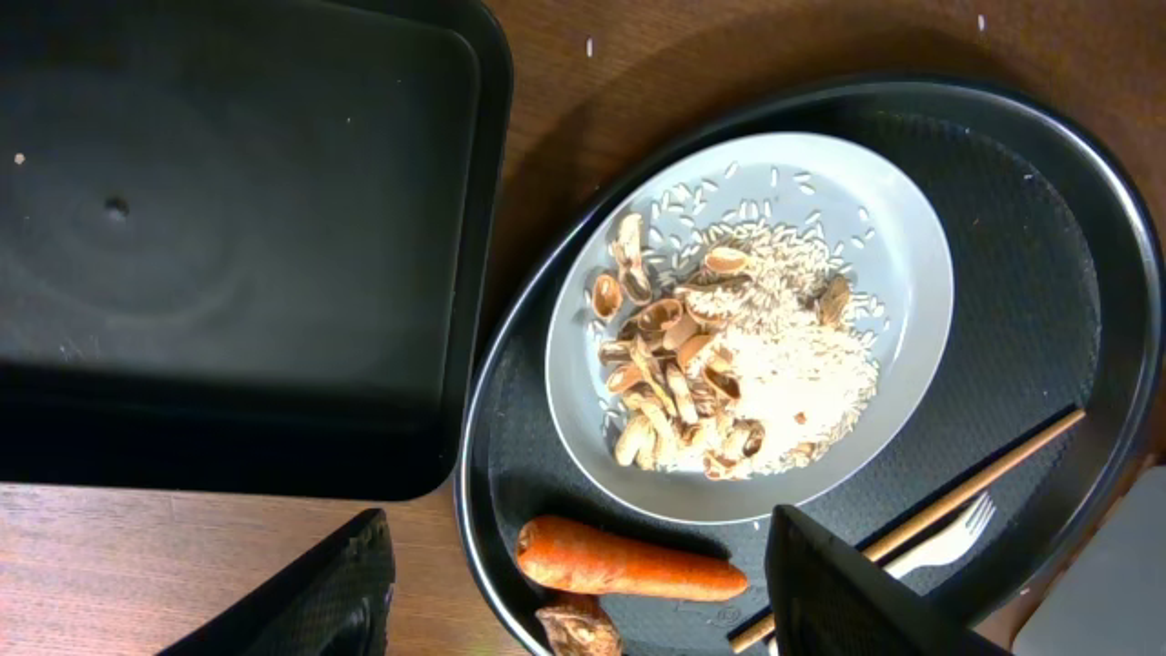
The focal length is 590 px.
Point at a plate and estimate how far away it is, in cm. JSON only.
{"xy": [798, 181], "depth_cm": 24.4}
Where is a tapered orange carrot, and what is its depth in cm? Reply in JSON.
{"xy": [576, 558], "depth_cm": 28.3}
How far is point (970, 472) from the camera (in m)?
0.336
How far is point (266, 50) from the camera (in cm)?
20.4
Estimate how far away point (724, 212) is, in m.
0.240
